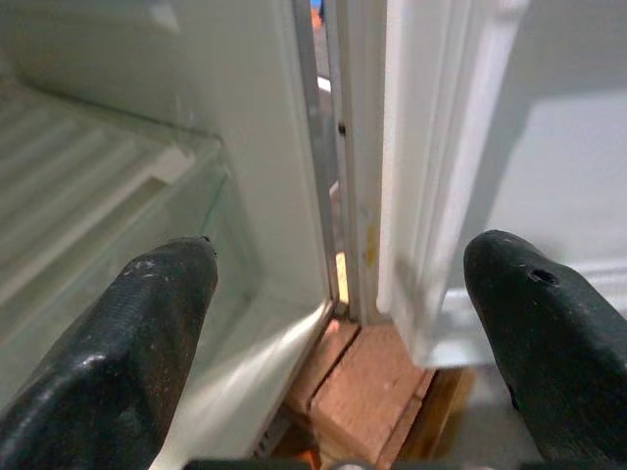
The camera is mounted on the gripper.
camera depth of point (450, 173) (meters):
0.19
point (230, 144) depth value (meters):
0.33
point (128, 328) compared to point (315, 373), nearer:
point (128, 328)
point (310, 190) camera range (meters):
0.33
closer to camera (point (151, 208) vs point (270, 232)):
point (151, 208)
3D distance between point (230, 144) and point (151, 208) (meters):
0.08
